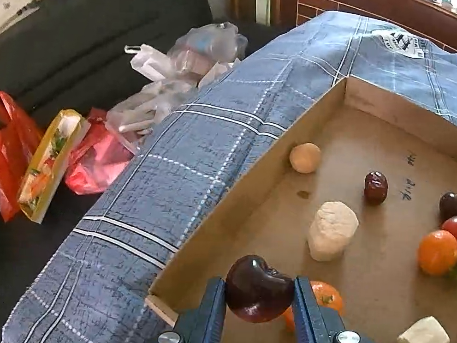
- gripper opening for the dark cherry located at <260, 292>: 2.8 centimeters.
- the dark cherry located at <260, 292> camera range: 11.0 centimeters.
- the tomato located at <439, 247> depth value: 17.0 centimeters.
